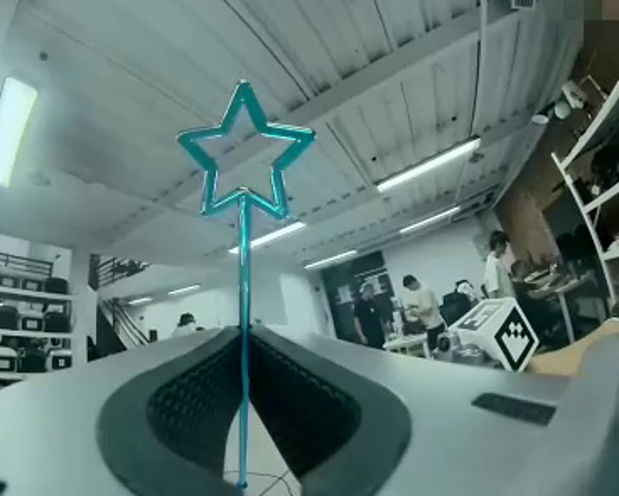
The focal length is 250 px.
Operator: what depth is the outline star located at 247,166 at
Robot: 83.8 in
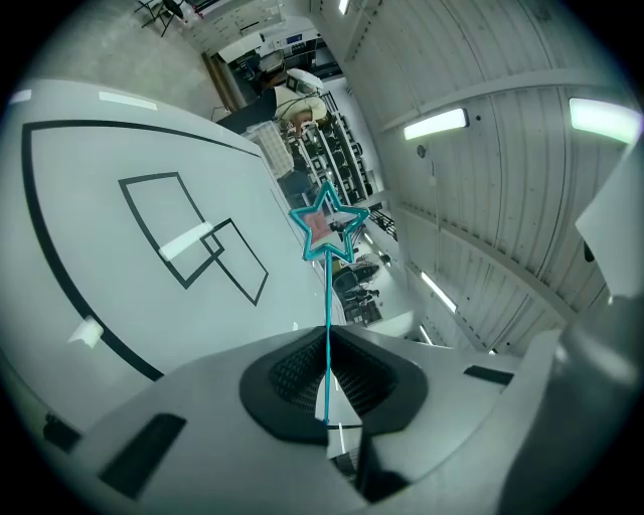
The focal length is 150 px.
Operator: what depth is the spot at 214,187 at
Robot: 6.9 in
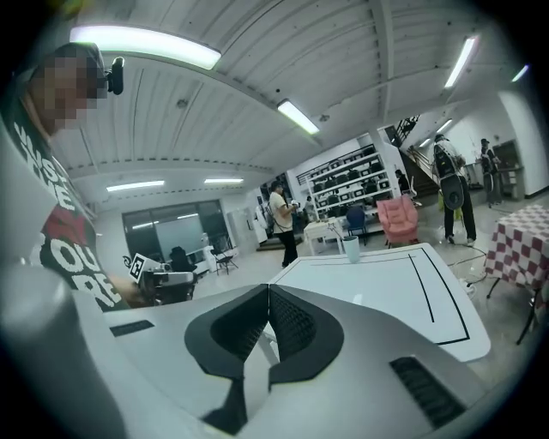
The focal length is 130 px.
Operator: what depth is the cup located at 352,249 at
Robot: 22.5 in
